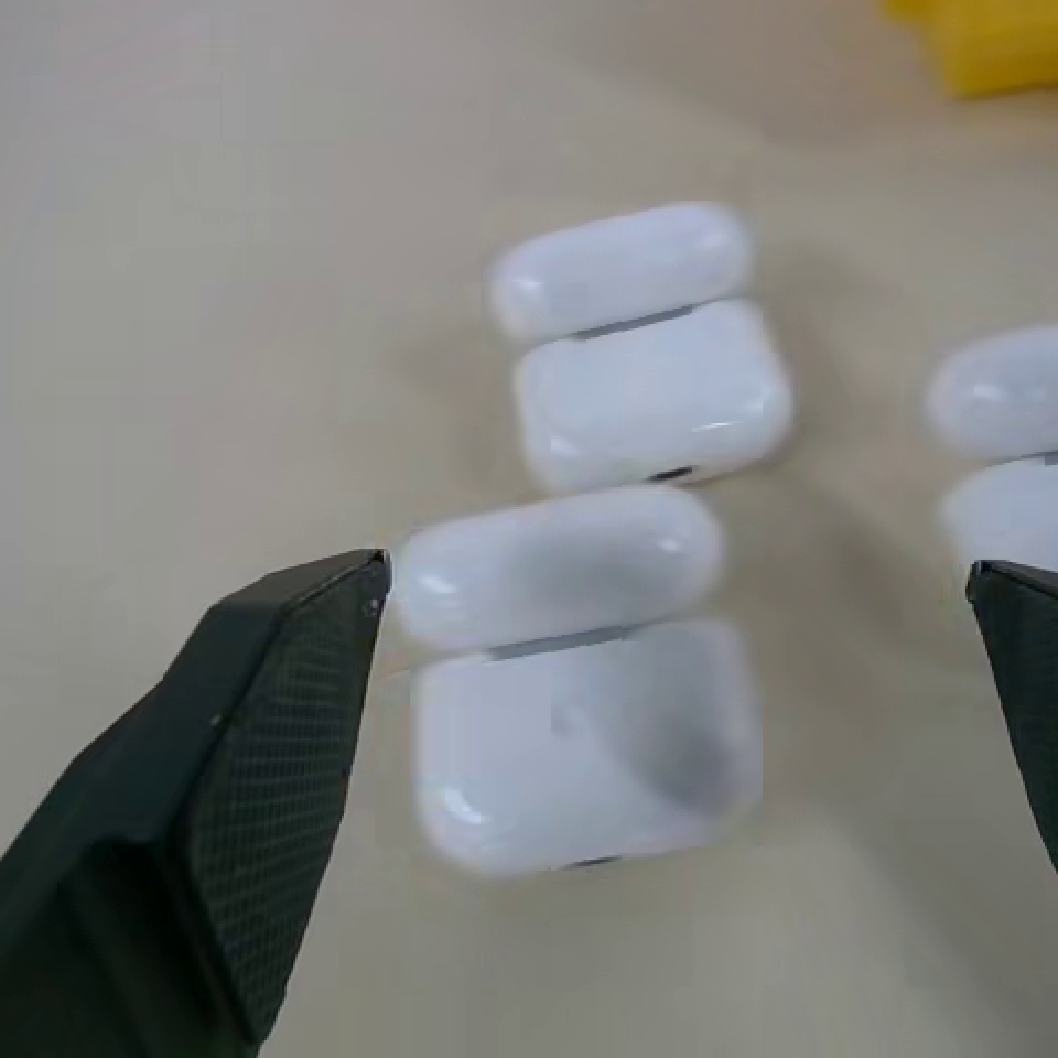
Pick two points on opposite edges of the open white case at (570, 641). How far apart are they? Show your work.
Actual size: about 5.4 cm
Endpoints: (550, 503), (603, 858)
Size in the image = sqrt((603 - 550)^2 + (858 - 503)^2) = 359 px
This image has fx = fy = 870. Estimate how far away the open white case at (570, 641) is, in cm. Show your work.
Depth = focal length * actual size / size in the image = 870 * 5.4 / 359 = 13.1 cm
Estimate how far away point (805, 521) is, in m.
0.146
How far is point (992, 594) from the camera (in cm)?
9.6
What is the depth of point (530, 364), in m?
0.170
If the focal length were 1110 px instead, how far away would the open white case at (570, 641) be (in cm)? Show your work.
Depth = focal length * actual size / size in the image = 1110 * 5.4 / 359 = 16.7 cm
